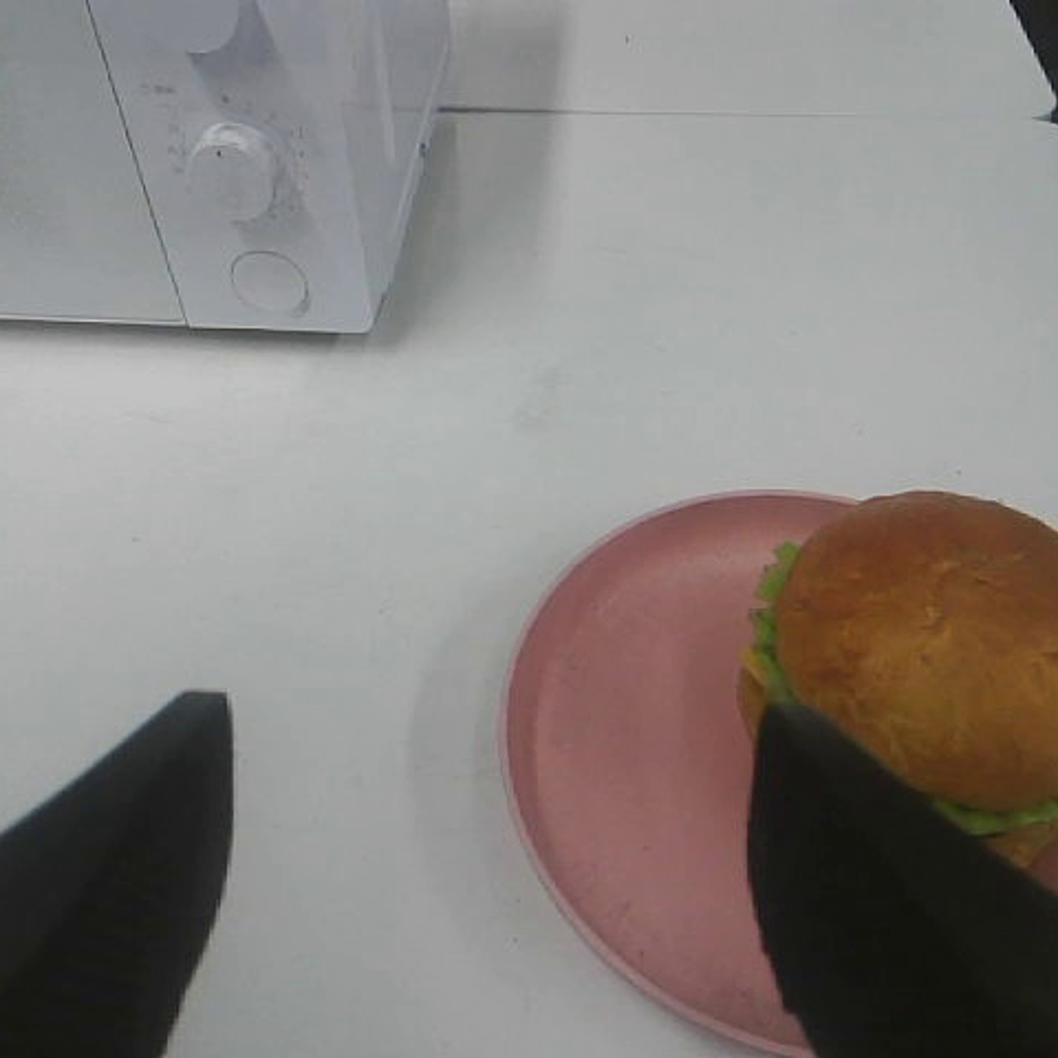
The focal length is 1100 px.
For a viewer looking at a mirror reflection of this photo, which item sits on the right-hand side, the burger or the round button at pixel column 270, row 281? Answer: the round button
If something were placed exactly halfway between the round button at pixel column 270, row 281 and the burger, would it appear to the left of the round button at pixel column 270, row 281? Answer: no
If an object at the centre and the microwave at pixel column 186, row 164 were listed from right to left, would the microwave at pixel column 186, row 164 be listed before or after the centre object? Answer: after
